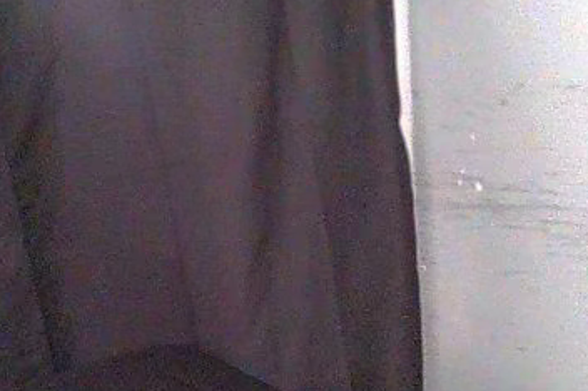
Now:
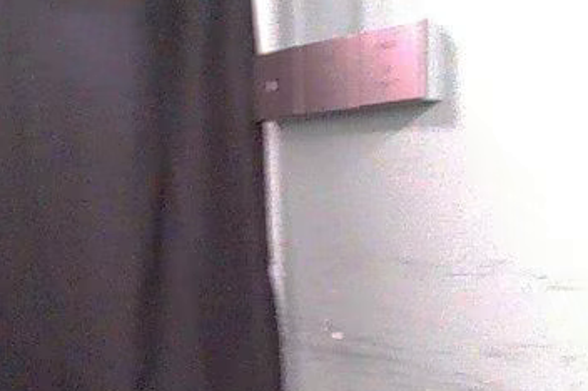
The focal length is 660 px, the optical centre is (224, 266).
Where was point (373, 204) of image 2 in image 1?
[523, 24]
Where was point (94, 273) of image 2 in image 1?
[206, 130]
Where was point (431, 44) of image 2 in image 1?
out of view
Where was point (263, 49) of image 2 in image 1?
out of view
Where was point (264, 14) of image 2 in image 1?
out of view
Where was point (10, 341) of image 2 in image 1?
[123, 205]
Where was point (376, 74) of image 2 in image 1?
out of view
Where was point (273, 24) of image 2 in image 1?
out of view
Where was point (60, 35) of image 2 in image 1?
out of view
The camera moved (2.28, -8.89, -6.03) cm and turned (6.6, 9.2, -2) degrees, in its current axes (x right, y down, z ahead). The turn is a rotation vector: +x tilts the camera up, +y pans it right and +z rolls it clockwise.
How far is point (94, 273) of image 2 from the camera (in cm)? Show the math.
In image 1: (206, 130)
Lens distortion: small
Corrected for the turn = (206, 130) rotated by (-6.6, -9.2, 2) degrees = (103, 204)
Shift in y = 204 − 273 = -69 px
Pixels from centre = 204 − 266 = -62 px
Depth = (focal length × move down − pixels from centre × move ahead) / shift = (660 × (-8.89) − (-62) × (-6.03)) / (-69) = (-5867.4 − 373.86) / (-69) = -6241.26 / (-69) = 90.5 cm
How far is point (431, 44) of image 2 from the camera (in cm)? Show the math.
In image 1: out of view, so can't triangulate
Depth ≈ 71.9 cm
